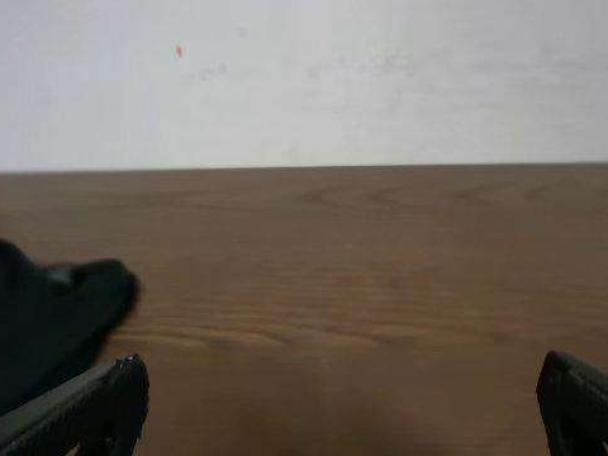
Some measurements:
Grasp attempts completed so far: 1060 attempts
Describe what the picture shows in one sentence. A brown wood-grain surface lies in front of a pale wall, with a dark, soft-looking item at the left edge and black gripper fingers in the lower corners.
Can you tell how far the black garment near column 3, row 322 is from the camera (millimetres)? Answer in a sentence. Judging by eye, the black garment near column 3, row 322 is 320 mm from the camera.
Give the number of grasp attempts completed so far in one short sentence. 1060 grasp attempts have been completed so far.
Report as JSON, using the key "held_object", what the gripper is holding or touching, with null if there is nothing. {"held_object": null}
How far from the black garment near column 3, row 322 is point column 329, row 435 (millimetres)? Answer in a sentence. The direct distance between point column 329, row 435 and the black garment near column 3, row 322 works out to 255 mm.
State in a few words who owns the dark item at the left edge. Can't tell from the photo.
